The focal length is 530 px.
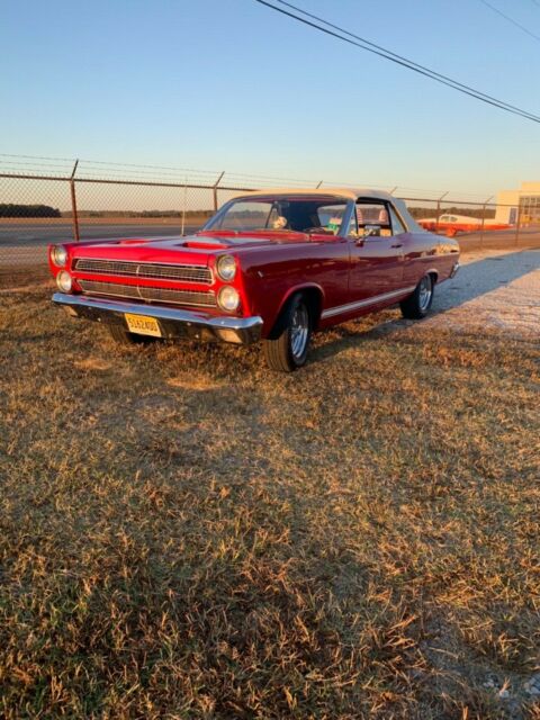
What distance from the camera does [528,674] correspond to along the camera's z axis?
1.68m

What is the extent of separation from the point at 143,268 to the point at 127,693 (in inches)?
125

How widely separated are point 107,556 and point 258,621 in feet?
2.30

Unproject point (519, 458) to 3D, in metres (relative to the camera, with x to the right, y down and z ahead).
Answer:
(1.46, 0.58, 3.12)

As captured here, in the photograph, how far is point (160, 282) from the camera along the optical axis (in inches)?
162

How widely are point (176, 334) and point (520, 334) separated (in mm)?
4432

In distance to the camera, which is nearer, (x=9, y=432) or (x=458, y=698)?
(x=458, y=698)

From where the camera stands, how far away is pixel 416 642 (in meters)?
1.77

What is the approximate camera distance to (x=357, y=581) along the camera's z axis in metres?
2.07

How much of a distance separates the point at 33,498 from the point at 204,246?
2.37 m

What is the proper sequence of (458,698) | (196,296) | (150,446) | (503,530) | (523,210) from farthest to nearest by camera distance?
1. (523,210)
2. (196,296)
3. (150,446)
4. (503,530)
5. (458,698)

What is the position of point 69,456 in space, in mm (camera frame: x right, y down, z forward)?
(-1121, 537, 2980)

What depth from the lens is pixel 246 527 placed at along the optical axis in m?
2.38

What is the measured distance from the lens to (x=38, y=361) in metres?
4.76

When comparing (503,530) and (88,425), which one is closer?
(503,530)

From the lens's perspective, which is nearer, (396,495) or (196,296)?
(396,495)

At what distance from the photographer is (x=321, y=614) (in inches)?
73.1

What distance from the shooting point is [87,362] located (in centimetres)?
481

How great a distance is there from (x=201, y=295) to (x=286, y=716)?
2.90m

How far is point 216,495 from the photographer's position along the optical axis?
2.64 m

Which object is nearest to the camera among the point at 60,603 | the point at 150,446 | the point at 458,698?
the point at 458,698

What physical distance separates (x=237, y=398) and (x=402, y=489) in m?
1.60

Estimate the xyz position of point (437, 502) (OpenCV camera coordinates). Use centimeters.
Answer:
(82, 70, 263)
